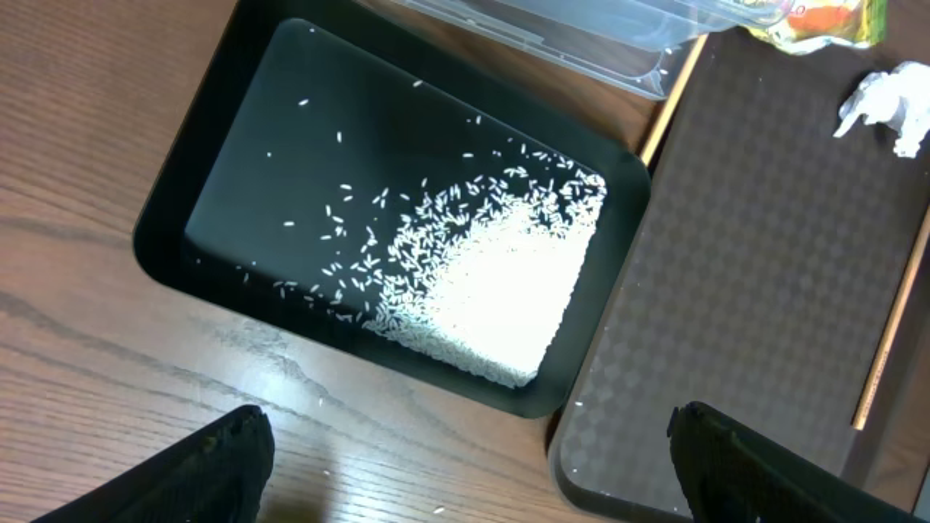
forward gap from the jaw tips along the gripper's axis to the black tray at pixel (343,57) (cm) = 25.9
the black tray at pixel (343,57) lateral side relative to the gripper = left
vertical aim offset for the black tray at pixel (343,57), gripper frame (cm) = up: 5.8
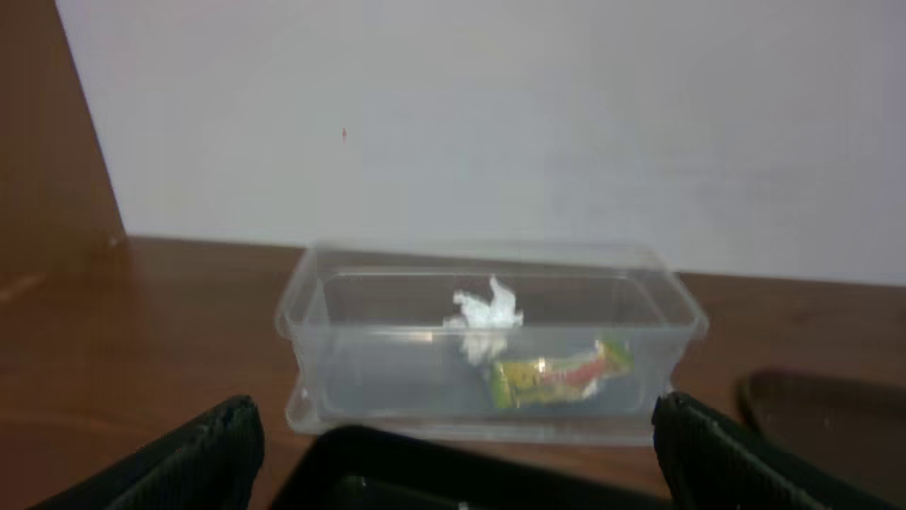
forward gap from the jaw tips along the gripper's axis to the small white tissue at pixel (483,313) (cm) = 29.7
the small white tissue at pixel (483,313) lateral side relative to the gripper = right
